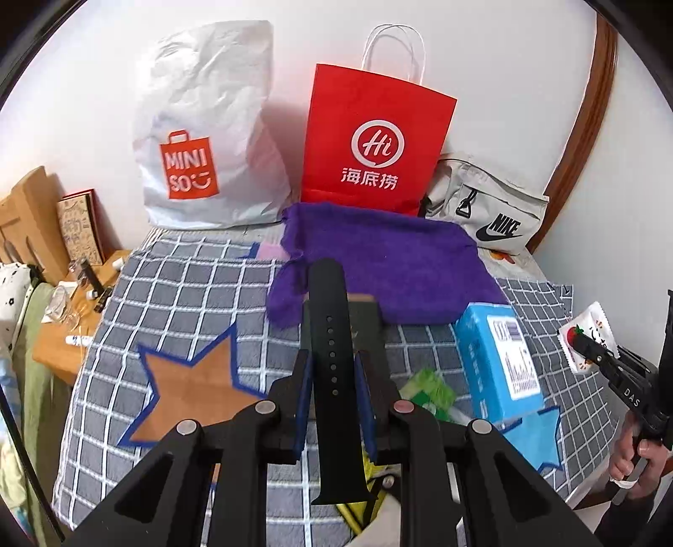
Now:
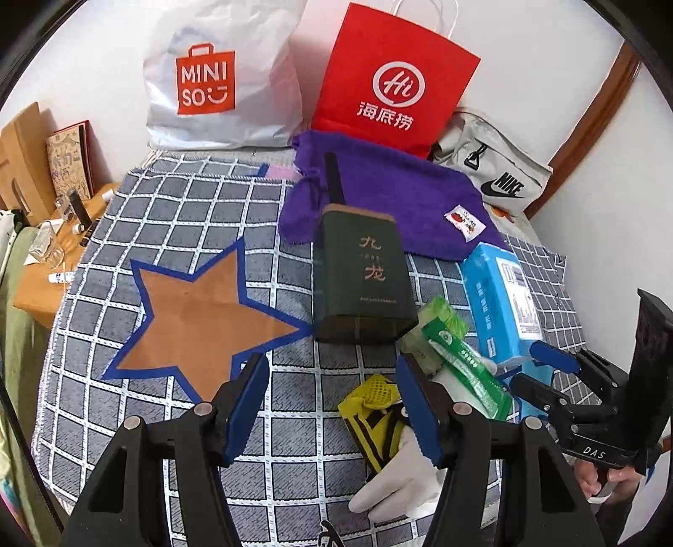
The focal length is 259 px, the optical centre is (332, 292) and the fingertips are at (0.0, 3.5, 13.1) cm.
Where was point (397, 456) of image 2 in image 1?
[376, 521]
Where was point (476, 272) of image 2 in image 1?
[467, 333]
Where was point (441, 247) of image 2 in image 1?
[432, 311]
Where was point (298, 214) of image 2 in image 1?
[283, 301]
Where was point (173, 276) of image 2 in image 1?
[174, 361]
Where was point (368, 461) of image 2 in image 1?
[350, 527]
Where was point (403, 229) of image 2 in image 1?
[393, 297]
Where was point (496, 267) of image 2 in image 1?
[487, 327]
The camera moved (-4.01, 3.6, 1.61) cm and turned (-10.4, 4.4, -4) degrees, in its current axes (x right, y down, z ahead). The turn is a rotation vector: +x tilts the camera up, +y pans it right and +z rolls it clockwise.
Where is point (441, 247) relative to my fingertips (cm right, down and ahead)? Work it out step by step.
Same point in image 1: (432, 311)
Lens distortion: too large to triangulate
Estimated depth ≈ 30.9 cm
Right of the camera ≈ 14.0 cm
Down from the camera ≈ -5.8 cm
From the fingertips = (right, down, depth) − fingertips = (14.0, -5.8, 30.9) − (0.0, 3.5, 13.1) = (14.0, -9.3, 17.8) cm
Between the fingers? no
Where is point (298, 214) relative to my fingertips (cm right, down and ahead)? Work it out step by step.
Same point in image 1: (283, 301)
Lens distortion: small
Corrected for the turn = (283, 301) rotated by (10.4, -4.4, 4) degrees = (262, 249)
Parallax in x = 262 − 298 = -36 px
Pixels from centre = 262 − 332 = -70 px
Depth = (focal length × move right − pixels from centre × move ahead) ÷ parallax = (259 × (-4.01) − (-70) × 1.61) ÷ (-36) = (-1038.59 − (-112.7)) ÷ (-36) = -925.89 ÷ (-36) = 25.7 cm
Right of the camera ≈ -3.5 cm
Down from the camera ≈ -8.0 cm
From the fingertips = (right, down, depth) − fingertips = (-3.5, -8.0, 25.7) − (0.0, 3.5, 13.1) = (-3.5, -11.5, 12.6) cm
Between the fingers? no
